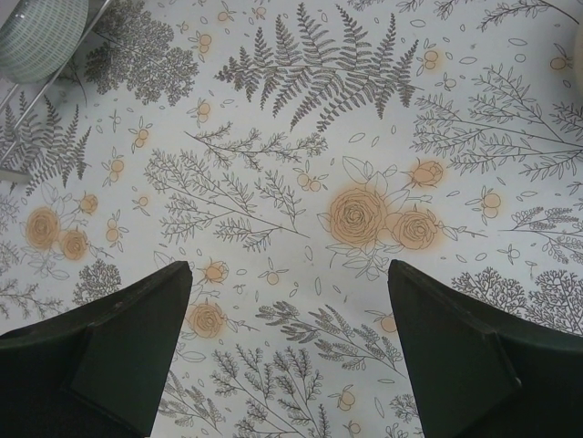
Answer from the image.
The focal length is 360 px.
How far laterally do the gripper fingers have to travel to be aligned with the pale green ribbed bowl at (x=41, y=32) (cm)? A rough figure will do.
19 centimetres left, more or less.
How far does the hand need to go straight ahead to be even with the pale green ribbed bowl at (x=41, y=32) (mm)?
197 millimetres ahead.
